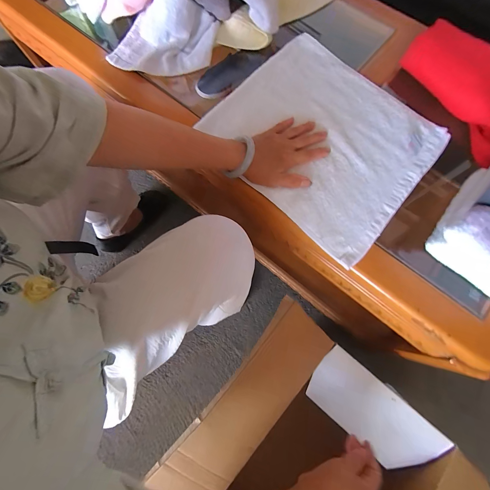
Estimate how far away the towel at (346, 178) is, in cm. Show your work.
Edges: (251, 74), (399, 208)
Actual size ~ 35.9 cm
Size in the image = sqrt((399 - 251)**2 + (208 - 74)**2) = 200 px
Focal length ~ 240 px
Depth = focal length * actual size / size in the image = 240 * 35.9 / 200 = 43.1 cm
